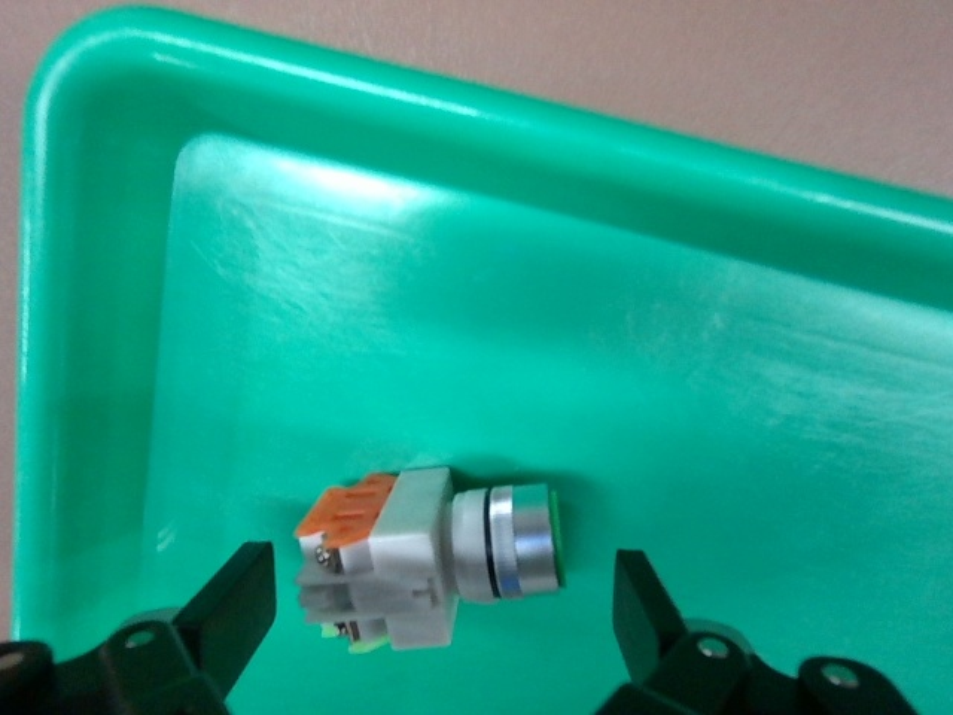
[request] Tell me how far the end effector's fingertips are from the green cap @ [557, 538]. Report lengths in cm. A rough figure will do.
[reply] 4 cm
